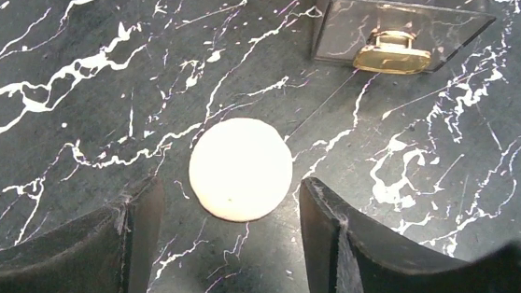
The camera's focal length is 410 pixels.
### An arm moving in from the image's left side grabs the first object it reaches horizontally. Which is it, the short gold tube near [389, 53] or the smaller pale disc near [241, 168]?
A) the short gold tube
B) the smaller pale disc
B

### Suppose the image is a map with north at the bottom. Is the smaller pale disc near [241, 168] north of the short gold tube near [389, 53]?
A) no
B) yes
B

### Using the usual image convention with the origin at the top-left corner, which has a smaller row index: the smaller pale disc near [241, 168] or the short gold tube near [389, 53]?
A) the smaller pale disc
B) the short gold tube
B

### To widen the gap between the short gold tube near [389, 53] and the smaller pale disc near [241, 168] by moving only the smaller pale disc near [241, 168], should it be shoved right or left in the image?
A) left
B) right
A

